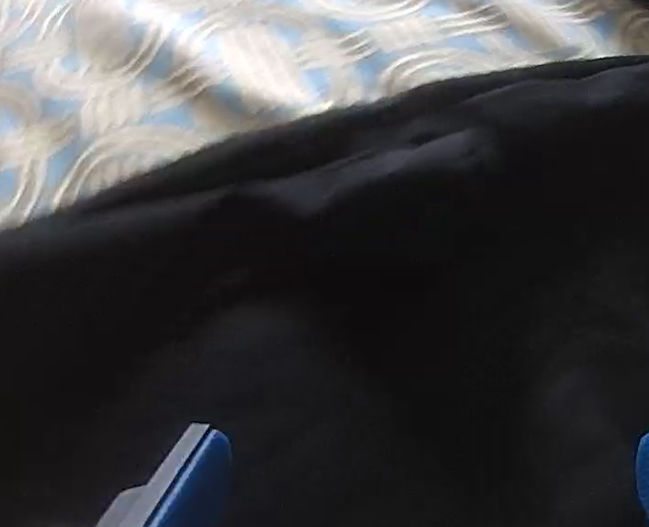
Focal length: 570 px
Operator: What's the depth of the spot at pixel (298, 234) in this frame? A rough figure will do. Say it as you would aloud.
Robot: seventeen centimetres
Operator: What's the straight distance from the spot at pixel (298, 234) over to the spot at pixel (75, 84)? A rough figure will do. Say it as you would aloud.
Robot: thirteen centimetres
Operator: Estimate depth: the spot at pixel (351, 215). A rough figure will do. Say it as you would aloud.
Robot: seventeen centimetres
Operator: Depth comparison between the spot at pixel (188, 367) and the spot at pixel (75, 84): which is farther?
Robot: the spot at pixel (75, 84)
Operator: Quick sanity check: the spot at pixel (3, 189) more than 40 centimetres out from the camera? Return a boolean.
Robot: false
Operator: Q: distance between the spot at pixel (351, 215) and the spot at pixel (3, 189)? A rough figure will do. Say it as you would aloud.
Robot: fourteen centimetres
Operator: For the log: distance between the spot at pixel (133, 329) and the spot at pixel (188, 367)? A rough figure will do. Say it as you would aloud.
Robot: two centimetres
